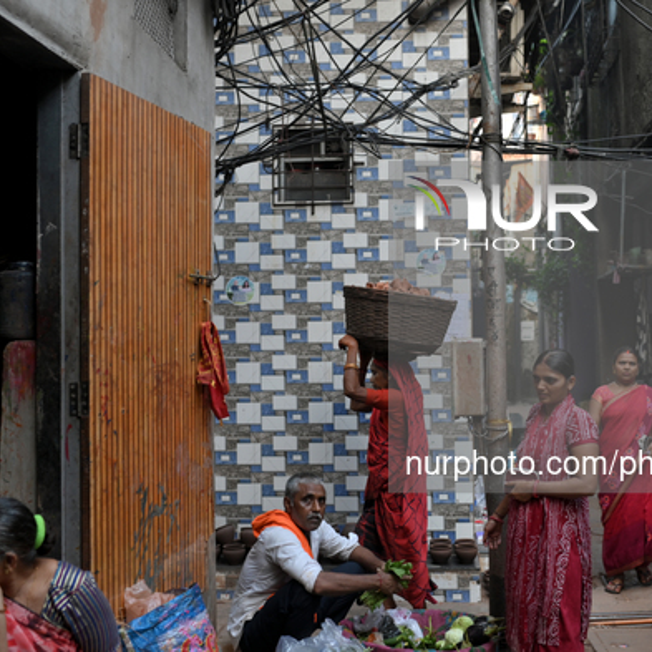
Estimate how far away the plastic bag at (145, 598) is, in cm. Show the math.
Opposite edges: (125, 621), (175, 595)
True size: about 25.7 cm
Size in pixels = sqrt((175 - 125)^2 + (621 - 595)^2) = 56 px
Focal length: about 810 px
Depth = focal length * true size / size in pixels = 810 * 25.7 / 56 = 371.7 cm
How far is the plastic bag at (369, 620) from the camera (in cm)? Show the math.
Opposite edges: (353, 624), (385, 613)
True size: about 21.1 cm
Size in pixels = sqrt((385 - 353)^2 + (624 - 613)^2) = 34 px
Depth = focal length * true size / size in pixels = 810 * 21.1 / 34 = 502.7 cm
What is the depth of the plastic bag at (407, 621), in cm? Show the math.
Opposite edges: (397, 608), (418, 641)
True size: about 24.1 cm
Size in pixels = sqrt((418 - 397)^2 + (641 - 608)^2) = 39 px
Depth = focal length * true size / size in pixels = 810 * 24.1 / 39 = 500.5 cm
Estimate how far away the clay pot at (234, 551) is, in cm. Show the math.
Opposite edges: (219, 553), (246, 553)
True size: about 23.5 cm
Size in pixels = 246 - 219 = 27 px
Depth = focal length * true size / size in pixels = 810 * 23.5 / 27 = 705.0 cm
